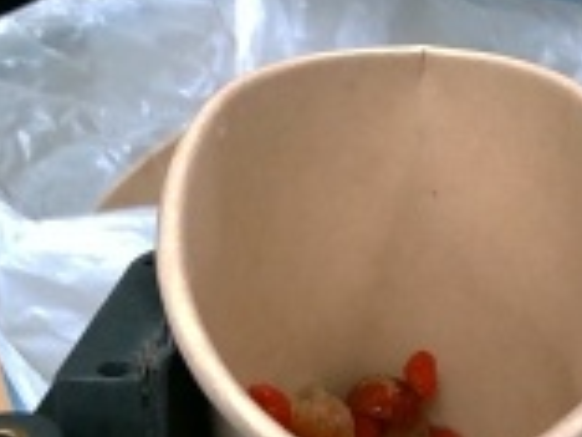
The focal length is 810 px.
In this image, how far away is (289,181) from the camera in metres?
0.115

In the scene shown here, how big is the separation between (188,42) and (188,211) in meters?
0.253

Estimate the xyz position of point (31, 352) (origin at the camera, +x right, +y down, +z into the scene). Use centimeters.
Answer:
(-6.1, 3.2, 19.2)

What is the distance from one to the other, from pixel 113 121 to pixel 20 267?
0.424ft

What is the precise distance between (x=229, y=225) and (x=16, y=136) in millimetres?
196

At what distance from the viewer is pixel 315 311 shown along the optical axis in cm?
13.4

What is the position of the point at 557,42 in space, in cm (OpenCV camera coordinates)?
(7.9, -5.1, 23.9)

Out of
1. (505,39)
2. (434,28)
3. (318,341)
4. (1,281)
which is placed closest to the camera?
(318,341)

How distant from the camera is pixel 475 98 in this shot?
0.110 meters

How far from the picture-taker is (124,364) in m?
0.075

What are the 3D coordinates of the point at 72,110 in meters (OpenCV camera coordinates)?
(-0.077, -0.038, 0.296)

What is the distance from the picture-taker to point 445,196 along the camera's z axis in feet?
0.405

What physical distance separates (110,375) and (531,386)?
7.1 cm

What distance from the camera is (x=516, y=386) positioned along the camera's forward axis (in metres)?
0.126

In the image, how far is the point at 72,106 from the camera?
0.986ft

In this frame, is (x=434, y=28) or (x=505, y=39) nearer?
(x=505, y=39)

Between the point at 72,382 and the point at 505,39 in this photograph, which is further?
the point at 505,39

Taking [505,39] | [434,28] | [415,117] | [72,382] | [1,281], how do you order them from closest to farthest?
[72,382] < [415,117] < [1,281] < [505,39] < [434,28]

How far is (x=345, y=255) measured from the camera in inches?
5.15

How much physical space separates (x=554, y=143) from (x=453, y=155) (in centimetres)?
2.1

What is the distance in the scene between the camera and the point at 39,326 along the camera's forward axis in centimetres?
18.9
